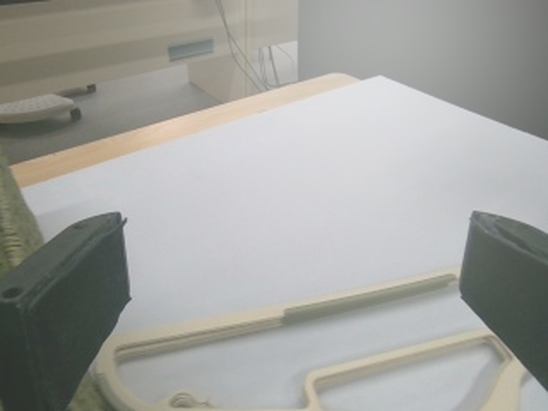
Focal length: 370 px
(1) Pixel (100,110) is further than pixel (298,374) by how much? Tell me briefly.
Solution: Roughly 63.0 inches farther from the camera.
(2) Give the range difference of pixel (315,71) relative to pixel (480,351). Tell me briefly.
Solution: 47.5 inches farther.
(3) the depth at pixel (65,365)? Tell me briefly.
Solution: Close to 2.6 inches.
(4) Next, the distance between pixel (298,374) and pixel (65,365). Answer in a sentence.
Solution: It's about 8.7 inches.
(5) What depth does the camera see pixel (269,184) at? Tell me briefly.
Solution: Somewhere near 17.0 inches.
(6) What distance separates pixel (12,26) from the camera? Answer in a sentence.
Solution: The depth is 44.2 inches.
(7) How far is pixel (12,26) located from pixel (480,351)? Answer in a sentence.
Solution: It's about 57.2 inches.
